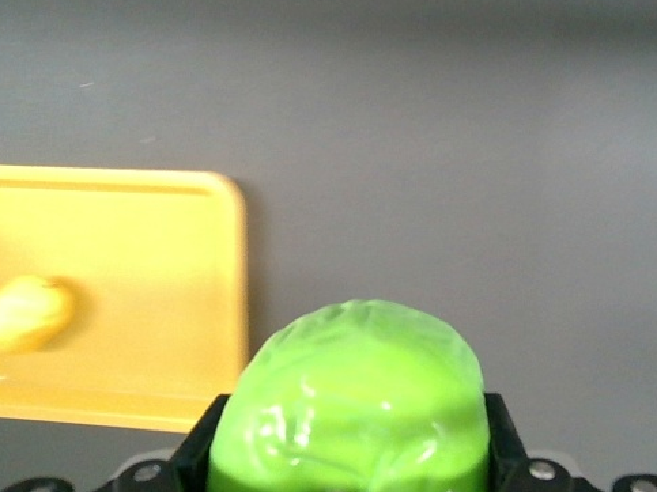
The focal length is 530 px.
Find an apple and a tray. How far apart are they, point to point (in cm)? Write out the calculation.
Apple: pixel (344, 434), depth ≈ 11.8 cm
Tray: pixel (147, 250), depth ≈ 53.0 cm
Difference across the image ≈ 23.2 cm
Depth difference = 53.0 - 11.8 = 41.2 cm
Total distance = sqrt(difference across the image^2 + depth difference^2) = sqrt(23.2^2 + 41.2^2) = 47.3 cm
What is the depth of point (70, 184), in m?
0.514
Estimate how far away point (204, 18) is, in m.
0.494
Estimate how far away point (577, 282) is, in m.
0.502
